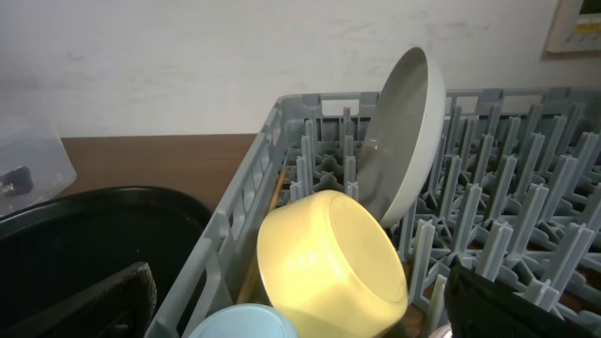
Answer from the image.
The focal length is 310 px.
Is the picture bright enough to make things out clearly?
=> Yes, the lighting is even and the main objects are easy to see.
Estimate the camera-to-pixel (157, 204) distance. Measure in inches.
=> 17.0
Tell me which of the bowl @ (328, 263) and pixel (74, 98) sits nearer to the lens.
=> bowl @ (328, 263)
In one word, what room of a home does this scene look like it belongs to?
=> Kitchen
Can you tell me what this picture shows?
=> A grey dish rack holds a white plate and a pale yellow cup or bowl, with a large black container beside it and a plain white wall behind.
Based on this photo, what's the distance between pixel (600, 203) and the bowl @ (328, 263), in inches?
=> 11.0
